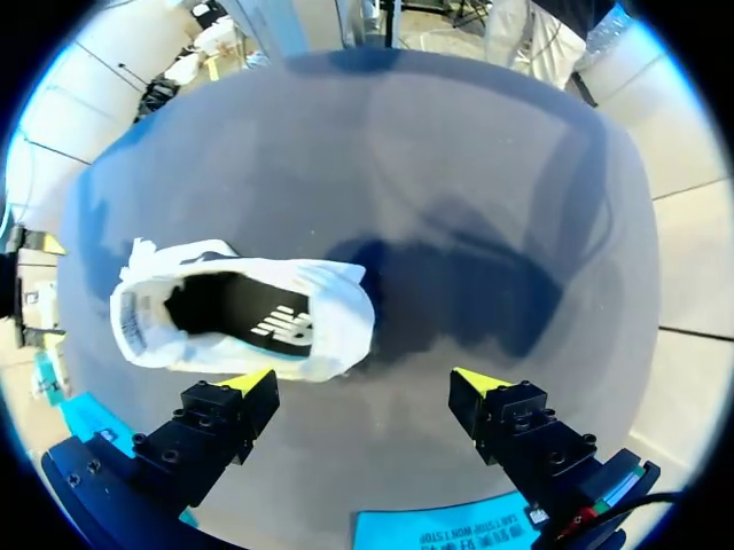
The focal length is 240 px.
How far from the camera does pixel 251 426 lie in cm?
7.4

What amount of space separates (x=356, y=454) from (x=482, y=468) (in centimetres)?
16.5

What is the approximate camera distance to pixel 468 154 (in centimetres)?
21.6

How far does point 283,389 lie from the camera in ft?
0.74

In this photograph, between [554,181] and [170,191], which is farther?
[170,191]

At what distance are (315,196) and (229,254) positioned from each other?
0.11m

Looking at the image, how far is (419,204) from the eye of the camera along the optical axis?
0.717 feet

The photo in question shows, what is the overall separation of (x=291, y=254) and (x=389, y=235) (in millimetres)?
94

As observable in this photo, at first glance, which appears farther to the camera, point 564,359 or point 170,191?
point 170,191

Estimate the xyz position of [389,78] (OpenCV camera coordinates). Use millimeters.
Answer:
(30, -248, 220)

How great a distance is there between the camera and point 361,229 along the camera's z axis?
0.725ft

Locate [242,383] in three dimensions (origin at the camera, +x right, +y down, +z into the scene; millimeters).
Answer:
(-49, 41, 82)

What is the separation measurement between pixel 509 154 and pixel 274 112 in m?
0.28

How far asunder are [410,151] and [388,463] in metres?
0.34

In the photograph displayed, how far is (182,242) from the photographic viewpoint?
232 mm

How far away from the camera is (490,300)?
8.46 inches

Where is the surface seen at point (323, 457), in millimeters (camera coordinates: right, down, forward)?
(-47, 204, 223)

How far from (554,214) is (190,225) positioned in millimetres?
429

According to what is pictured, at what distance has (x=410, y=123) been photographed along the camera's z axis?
219 millimetres

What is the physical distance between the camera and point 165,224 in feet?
0.77
